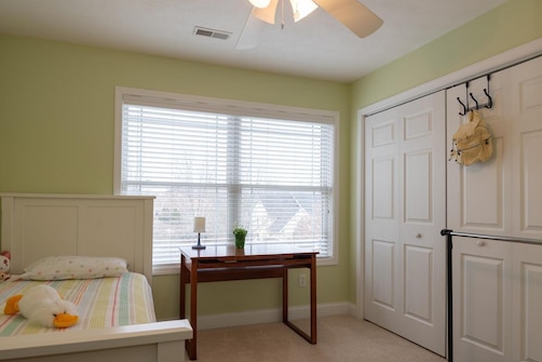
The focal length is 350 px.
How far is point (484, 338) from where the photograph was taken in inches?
95.9

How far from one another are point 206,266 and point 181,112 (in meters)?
1.40

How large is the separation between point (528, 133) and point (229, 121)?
2230mm

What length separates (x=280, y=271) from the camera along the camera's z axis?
11.1 feet

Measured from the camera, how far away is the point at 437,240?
2797 mm

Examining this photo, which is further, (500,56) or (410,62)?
(410,62)

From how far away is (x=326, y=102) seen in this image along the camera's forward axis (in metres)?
3.73

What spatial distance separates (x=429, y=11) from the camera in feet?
7.96

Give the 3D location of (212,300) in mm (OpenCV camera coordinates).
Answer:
(-536, 1083, 3145)

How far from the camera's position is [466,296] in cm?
257

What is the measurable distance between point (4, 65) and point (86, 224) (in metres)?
1.35

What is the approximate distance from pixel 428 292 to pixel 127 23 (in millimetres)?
3031

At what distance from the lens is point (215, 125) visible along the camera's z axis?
328 centimetres

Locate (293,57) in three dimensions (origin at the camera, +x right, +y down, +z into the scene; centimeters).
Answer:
(18, -107, 314)

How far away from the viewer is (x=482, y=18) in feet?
8.15

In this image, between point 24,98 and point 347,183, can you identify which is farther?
point 347,183

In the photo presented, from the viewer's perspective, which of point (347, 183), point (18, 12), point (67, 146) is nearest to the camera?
point (18, 12)

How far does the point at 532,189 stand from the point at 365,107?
1699mm

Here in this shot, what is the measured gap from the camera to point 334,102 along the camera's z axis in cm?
377

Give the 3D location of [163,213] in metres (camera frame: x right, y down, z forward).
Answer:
(-0.95, 0.29, 3.05)

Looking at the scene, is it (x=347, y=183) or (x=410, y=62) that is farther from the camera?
(x=347, y=183)

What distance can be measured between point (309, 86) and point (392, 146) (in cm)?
102

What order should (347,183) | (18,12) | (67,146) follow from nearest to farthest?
(18,12)
(67,146)
(347,183)
